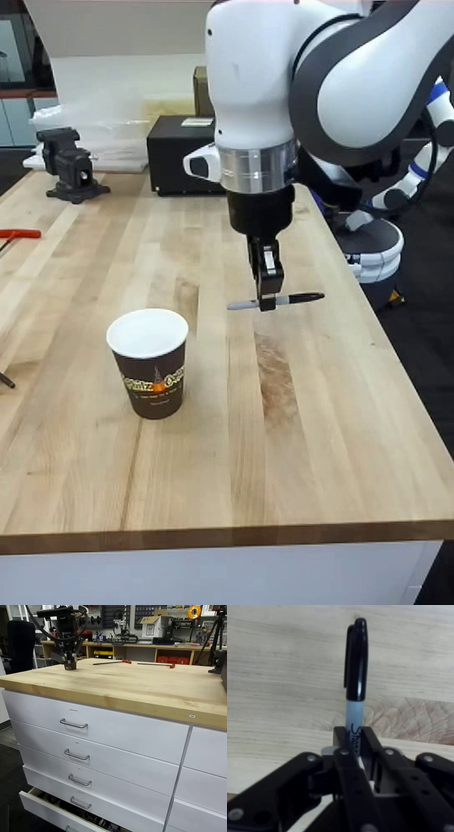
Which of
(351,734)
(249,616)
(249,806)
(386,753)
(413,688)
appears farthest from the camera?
(413,688)

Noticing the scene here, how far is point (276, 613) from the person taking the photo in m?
0.204

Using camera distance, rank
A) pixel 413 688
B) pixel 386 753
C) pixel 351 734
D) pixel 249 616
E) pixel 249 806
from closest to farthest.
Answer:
pixel 249 806, pixel 386 753, pixel 351 734, pixel 249 616, pixel 413 688

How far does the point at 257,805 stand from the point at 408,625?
0.195 metres

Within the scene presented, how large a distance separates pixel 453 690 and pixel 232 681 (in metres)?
0.209

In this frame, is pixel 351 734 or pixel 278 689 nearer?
pixel 351 734

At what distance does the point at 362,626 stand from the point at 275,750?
151mm

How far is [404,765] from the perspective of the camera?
120 millimetres

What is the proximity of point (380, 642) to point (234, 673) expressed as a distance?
140 mm

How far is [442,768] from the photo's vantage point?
0.392ft

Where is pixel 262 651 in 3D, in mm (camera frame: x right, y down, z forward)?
(-73, -62, 212)

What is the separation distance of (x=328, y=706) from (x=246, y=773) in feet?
0.379

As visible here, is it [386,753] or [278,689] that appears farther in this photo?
[278,689]

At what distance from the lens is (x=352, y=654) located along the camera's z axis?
0.151 meters

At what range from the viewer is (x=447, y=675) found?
228mm

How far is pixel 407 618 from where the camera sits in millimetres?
213

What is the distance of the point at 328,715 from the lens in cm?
23.1

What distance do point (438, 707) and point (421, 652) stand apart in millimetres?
54

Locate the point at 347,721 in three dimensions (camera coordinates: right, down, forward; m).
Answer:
(0.005, 0.002, 0.165)

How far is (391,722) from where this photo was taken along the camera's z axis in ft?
0.777

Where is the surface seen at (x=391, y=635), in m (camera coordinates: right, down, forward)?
(0.045, -0.074, 0.216)

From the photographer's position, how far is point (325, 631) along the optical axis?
21.1 cm

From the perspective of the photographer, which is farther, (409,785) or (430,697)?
(430,697)
